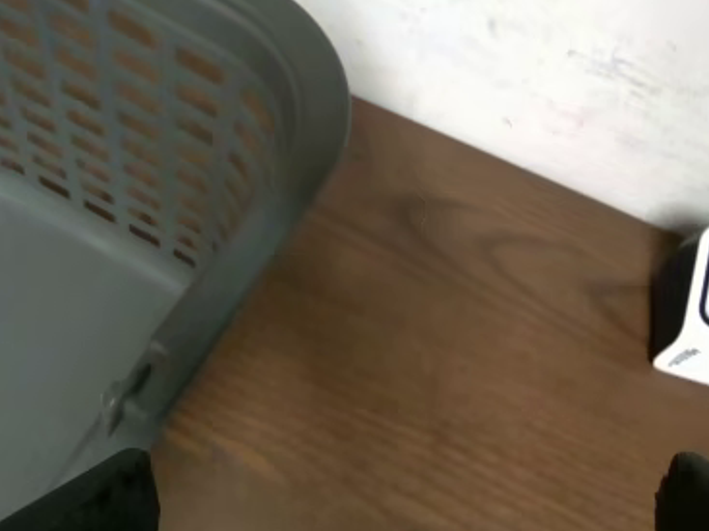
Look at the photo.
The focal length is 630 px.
<question>What distance separates the spot at pixel (532,379) from the camera?</question>
<answer>Depth: 20.5 inches.</answer>
<question>Where along the depth axis is the spot at pixel (184,369), counting from the camera?</question>
<answer>I'd say 8.5 inches.</answer>
<question>Next: the spot at pixel (238,155) or the spot at pixel (304,526), which is closer to the camera?</question>
<answer>Looks like the spot at pixel (238,155).</answer>
<question>How long would a straight line from the spot at pixel (304,526) to the spot at pixel (414,317) be?</question>
<answer>Best guess: 7.2 inches.</answer>
<question>Of the spot at pixel (414,317) and the spot at pixel (294,128), which sits deeper in the scene?</question>
<answer>The spot at pixel (414,317), it's more distant.</answer>
<question>Give me the depth of the spot at pixel (103,265).</question>
<answer>About 19.4 inches from the camera.</answer>
